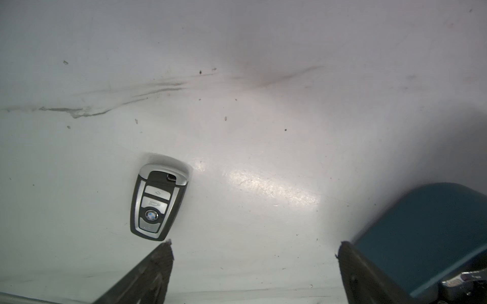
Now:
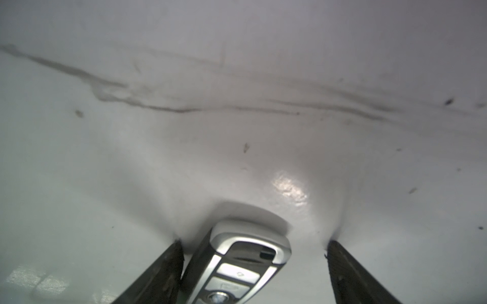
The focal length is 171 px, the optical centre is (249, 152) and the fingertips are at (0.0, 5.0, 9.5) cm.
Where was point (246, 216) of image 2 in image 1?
[158, 161]
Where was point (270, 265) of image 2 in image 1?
[175, 186]
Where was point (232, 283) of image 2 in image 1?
[156, 201]
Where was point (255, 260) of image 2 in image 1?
[165, 182]
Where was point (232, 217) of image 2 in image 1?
[150, 163]
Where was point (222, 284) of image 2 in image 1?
[150, 202]
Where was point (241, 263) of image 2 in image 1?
[157, 184]
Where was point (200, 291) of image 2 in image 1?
[139, 209]
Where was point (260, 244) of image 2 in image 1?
[166, 172]
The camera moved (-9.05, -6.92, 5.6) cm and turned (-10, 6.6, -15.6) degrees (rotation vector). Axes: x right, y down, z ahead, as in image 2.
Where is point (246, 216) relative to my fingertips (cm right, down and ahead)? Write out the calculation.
Match in image 1: (158, 161)
Lens distortion: small
Corrected for the turn = (158, 161) rotated by (10, -6.6, 15.6) degrees = (134, 101)
Parallax in y = 101 - 216 = -115 px
Pixels from centre = 101 - 152 = -51 px
Depth = (focal length * move down - pixels from centre * move ahead) / parallax = (171 * (-6.92) - (-51) * 5.6) / (-115) = (-1183.32 - (-285.6)) / (-115) = -897.72 / (-115) = 7.8 cm
Right of the camera ≈ -0.1 cm
Down from the camera ≈ 2.7 cm
Offset = (right, down, depth) - fingertips = (-0.1, 2.7, 7.8) - (0.0, 5.0, 9.5) = (-0.1, -2.3, -1.7) cm
Between the fingers? no
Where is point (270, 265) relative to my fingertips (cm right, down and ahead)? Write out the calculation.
Match in image 1: (175, 186)
Lens distortion: small
Corrected for the turn = (175, 186) rotated by (10, -6.6, 15.6) degrees = (148, 132)
Parallax in y = 132 - 265 = -133 px
Pixels from centre = 132 - 152 = -20 px
Depth = (focal length * move down - pixels from centre * move ahead) / parallax = (171 * (-6.92) - (-20) * 5.6) / (-133) = (-1183.32 - (-112)) / (-133) = -1071.32 / (-133) = 8.1 cm
Right of the camera ≈ 1.0 cm
Down from the camera ≈ 5.0 cm
Offset = (right, down, depth) - fingertips = (1.0, 5.0, 8.1) - (0.0, 5.0, 9.5) = (1.0, 0.0, -1.4) cm
Between the fingers? yes
